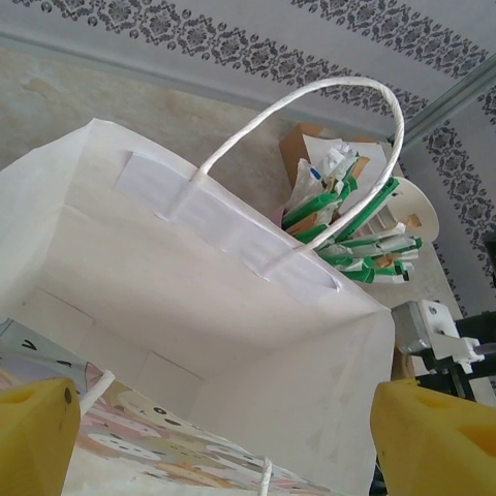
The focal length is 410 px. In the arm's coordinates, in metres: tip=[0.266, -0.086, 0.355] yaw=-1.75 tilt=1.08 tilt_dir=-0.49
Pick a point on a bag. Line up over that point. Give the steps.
Bag: pixel (189, 290)
Where the gripper would land: (29, 464)
Gap right in the image ≈ 0.073 m
Gap up in the image ≈ 0.120 m
Image right, in the arm's axes = (cos(yaw), sin(yaw)) = (cos(-1.75), sin(-1.75)) = (-0.178, -0.984)
Image up, in the arm's axes = (-sin(yaw), cos(yaw)) = (0.984, -0.178)
Move = gap right × image right + gap up × image up = 0.073 × (-0.178, -0.984) + 0.120 × (0.984, -0.178) = (0.105, -0.093) m
Goal = tip + move = (0.266, -0.086) + (0.105, -0.093) = (0.371, -0.179) m
Length of the move = √(0.105² + (-0.093)²) = 0.140 m
Lined up already (within 0.02 m)? 0.140 ≥ 0.02, so no
